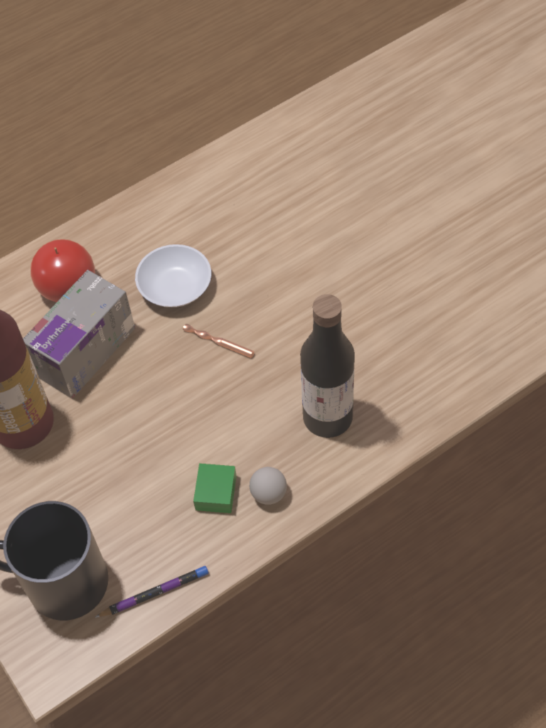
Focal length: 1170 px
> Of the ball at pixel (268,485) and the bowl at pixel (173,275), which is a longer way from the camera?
the bowl
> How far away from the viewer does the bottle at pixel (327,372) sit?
approx. 1.27 m
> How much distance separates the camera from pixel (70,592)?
approx. 1.23 m
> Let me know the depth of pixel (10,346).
approx. 1.25 m
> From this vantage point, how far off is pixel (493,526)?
approx. 2.15 m
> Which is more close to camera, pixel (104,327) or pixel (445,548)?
pixel (104,327)
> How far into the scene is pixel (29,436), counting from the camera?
approx. 1.38 m
